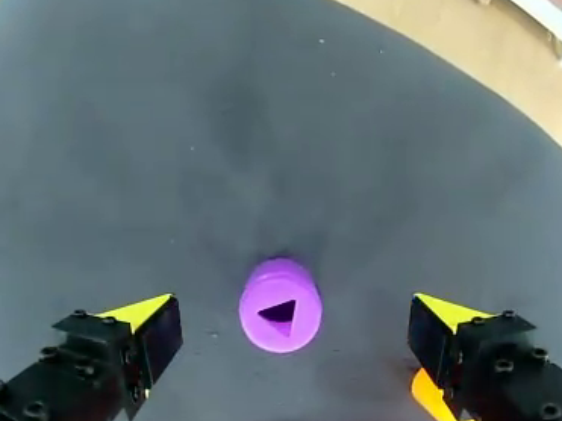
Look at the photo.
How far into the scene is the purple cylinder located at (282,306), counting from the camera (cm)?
11.9 centimeters

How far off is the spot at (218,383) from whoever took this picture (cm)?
16.1 centimeters

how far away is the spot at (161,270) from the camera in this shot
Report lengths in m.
0.166 meters

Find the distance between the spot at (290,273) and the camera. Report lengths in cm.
12.8 centimeters

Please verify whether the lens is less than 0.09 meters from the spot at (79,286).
Nope

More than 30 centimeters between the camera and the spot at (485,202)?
Nope

